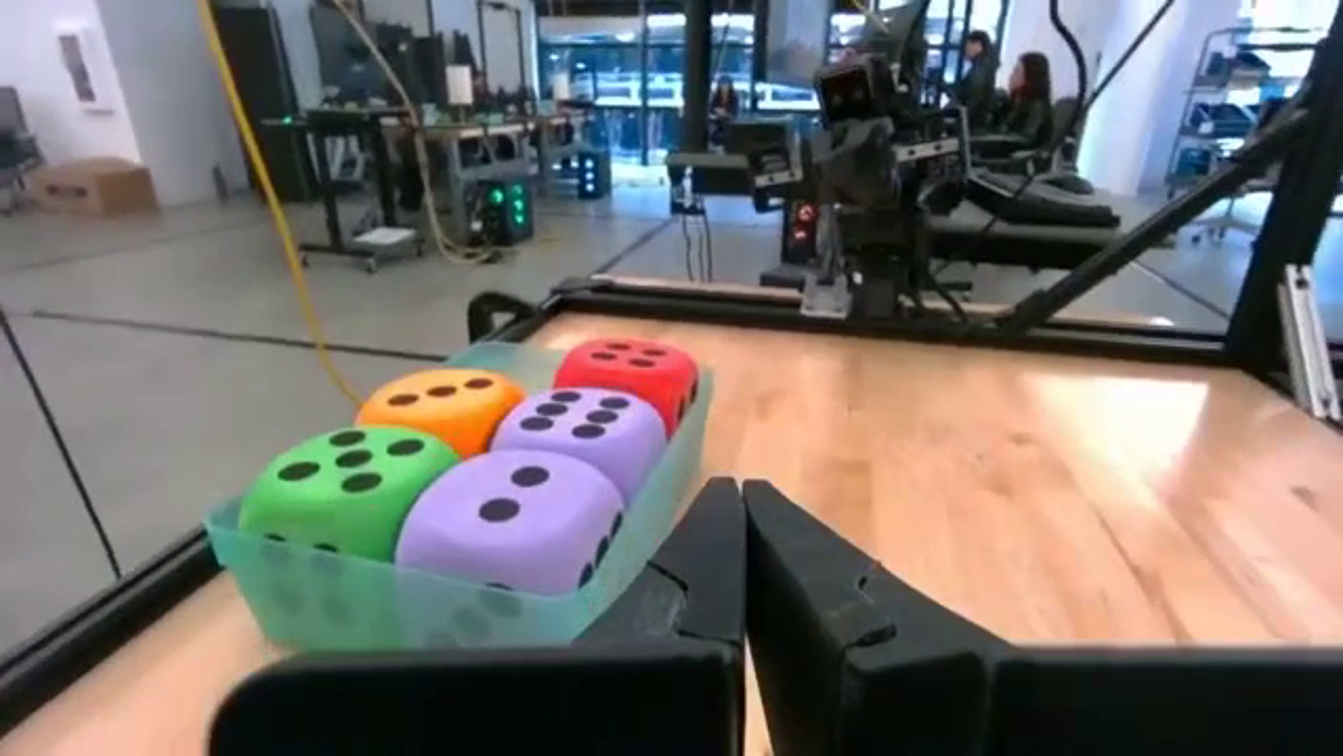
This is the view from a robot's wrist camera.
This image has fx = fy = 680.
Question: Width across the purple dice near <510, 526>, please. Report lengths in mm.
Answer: around 82 mm

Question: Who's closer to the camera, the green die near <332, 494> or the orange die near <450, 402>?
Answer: the green die

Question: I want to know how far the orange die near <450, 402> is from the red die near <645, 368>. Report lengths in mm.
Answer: around 115 mm

